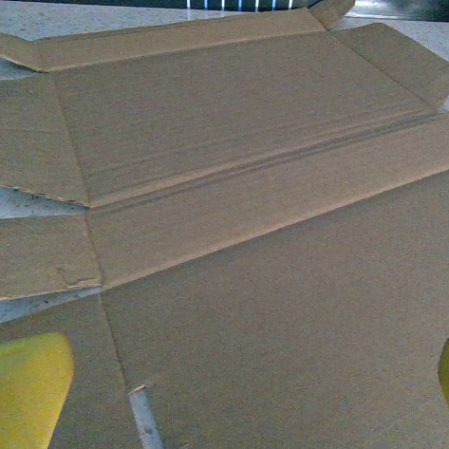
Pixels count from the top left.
Q1. How far left or right should I steer the arm to line up with the cardboard at pixel (203, 136)? In cm, please.
A1. left 3.6

Q2. Estimate the camera's range to the cardboard at pixel (203, 136). In cm, please.
A2. 25.7

Q3. From the hand camera, give the cardboard at pixel (203, 136)'s vertical offset from the gripper centerline. In cm, please.
A3. up 0.8

